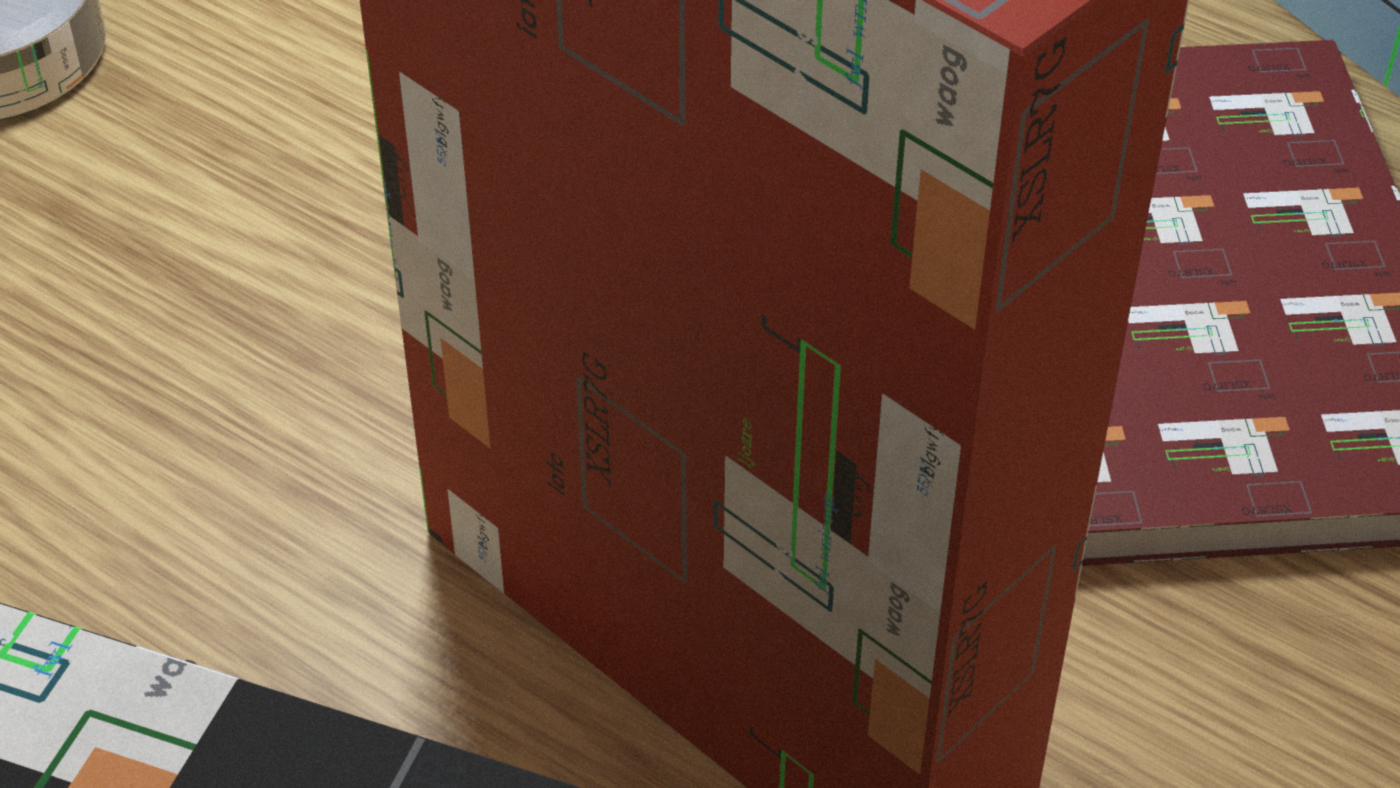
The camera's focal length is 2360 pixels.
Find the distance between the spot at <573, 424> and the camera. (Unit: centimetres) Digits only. 59.8
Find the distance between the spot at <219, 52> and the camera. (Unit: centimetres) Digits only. 85.8
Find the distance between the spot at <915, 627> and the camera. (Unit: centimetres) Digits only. 53.3
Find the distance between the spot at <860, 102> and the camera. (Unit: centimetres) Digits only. 44.4
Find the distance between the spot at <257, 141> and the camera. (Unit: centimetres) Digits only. 82.5
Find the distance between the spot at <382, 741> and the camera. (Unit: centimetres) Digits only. 41.1
